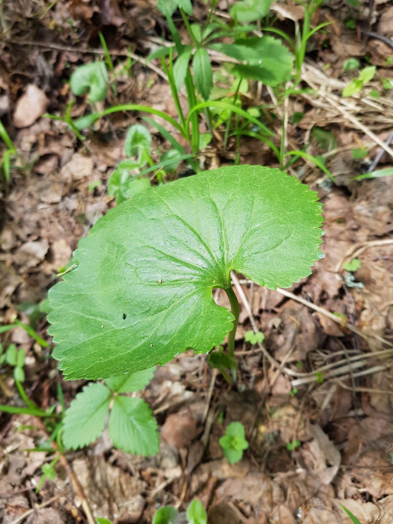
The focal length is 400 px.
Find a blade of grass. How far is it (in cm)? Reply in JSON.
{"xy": [229, 108], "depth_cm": 22.9}
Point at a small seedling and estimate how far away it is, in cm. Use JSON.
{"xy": [121, 417], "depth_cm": 22.6}
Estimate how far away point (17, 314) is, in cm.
29.6
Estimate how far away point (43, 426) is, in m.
0.26
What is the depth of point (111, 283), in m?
0.18
